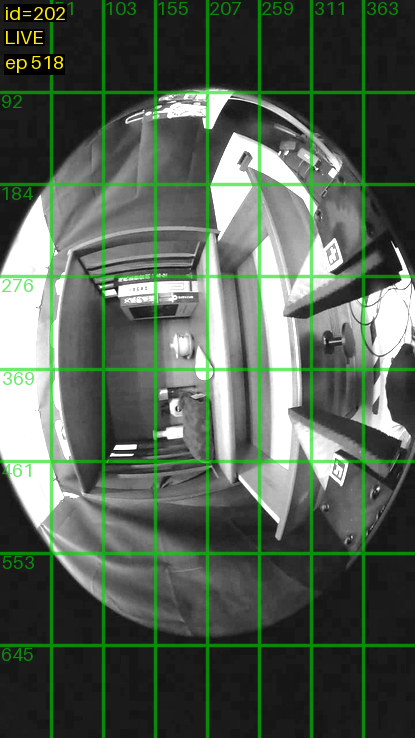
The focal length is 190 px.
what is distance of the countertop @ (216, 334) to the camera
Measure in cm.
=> About 40.9 cm.
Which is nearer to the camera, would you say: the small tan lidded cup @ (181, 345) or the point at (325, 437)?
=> The point at (325, 437).
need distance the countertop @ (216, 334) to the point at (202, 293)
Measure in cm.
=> About 16.0 cm.
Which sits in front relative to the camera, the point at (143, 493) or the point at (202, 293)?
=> The point at (143, 493).
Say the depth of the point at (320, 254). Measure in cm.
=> About 7.8 cm.
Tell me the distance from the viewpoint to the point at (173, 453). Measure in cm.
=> About 53.6 cm.
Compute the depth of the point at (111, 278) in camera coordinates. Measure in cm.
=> About 48.4 cm.
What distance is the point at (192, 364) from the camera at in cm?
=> About 72.2 cm.
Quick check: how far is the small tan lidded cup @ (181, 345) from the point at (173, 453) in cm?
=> About 35.6 cm.
